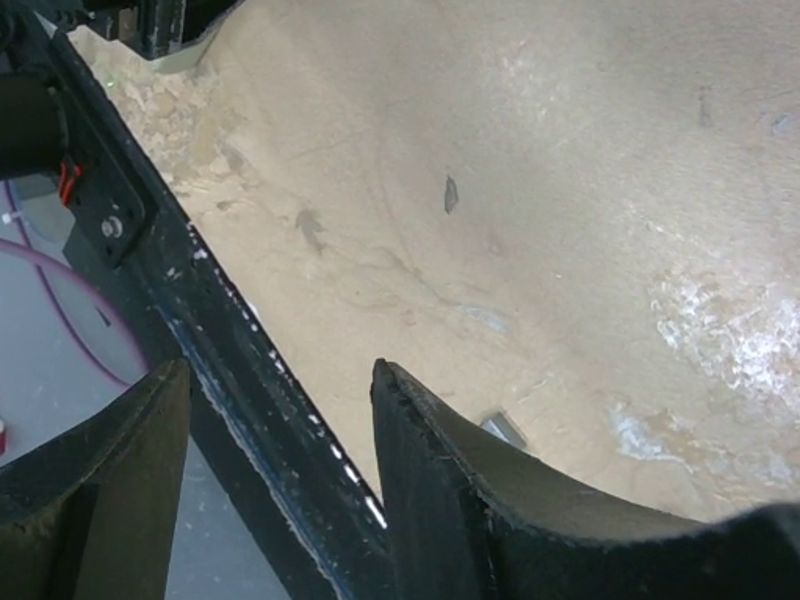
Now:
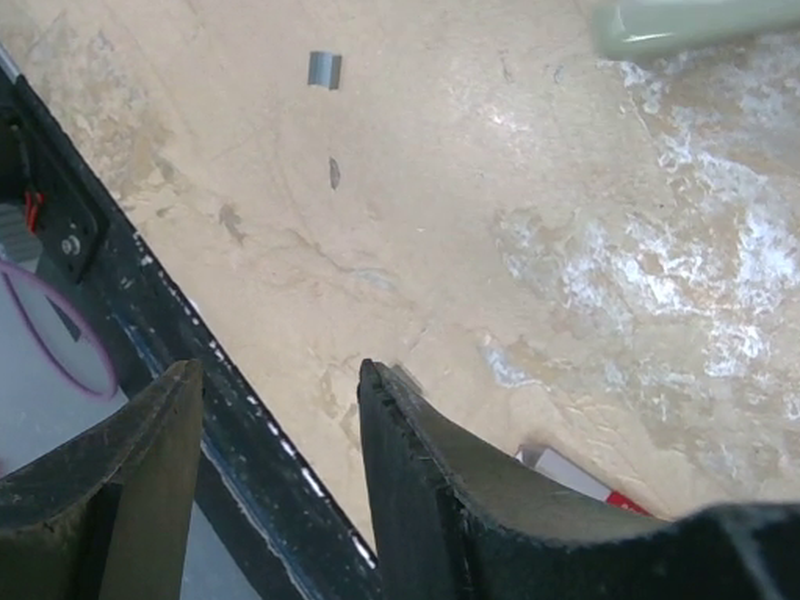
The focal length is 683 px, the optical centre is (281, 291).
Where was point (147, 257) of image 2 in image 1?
[202, 251]
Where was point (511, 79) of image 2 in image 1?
[709, 121]
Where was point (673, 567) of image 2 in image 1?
on the gripper
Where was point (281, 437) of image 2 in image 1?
[344, 462]
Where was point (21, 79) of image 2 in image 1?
[60, 33]
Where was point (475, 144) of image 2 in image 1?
[644, 190]
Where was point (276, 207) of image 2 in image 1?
[369, 221]
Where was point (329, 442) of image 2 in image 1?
hidden
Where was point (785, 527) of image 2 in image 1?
on the gripper
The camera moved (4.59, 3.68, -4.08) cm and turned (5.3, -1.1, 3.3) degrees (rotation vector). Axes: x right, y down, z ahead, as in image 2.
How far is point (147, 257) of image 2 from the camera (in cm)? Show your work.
Same point in image 1: (202, 251)
Lens distortion: small
Corrected for the turn = (202, 251) rotated by (-5.3, 1.1, -3.3) degrees = (215, 318)
Parallax in x = 215 - 147 = 68 px
Pixels from centre = 215 - 281 = -66 px
Depth = (focal length * move right - pixels from centre * move ahead) / parallax = (683 * 4.59 - (-66) * (-4.08)) / 68 = (3134.97 - 269.28) / 68 = 2865.69 / 68 = 42.1 cm
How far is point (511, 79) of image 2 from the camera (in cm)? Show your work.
Same point in image 1: (709, 121)
Lens distortion: small
Corrected for the turn = (709, 121) rotated by (-5.3, 1.1, -3.3) degrees = (710, 161)
Parallax in x = 710 - 511 = 199 px
Pixels from centre = 710 - 281 = 429 px
Depth = (focal length * move right - pixels from centre * move ahead) / parallax = (683 * 4.59 - 429 * (-4.08)) / 199 = (3134.97 - (-1750.32)) / 199 = 4885.29 / 199 = 24.5 cm
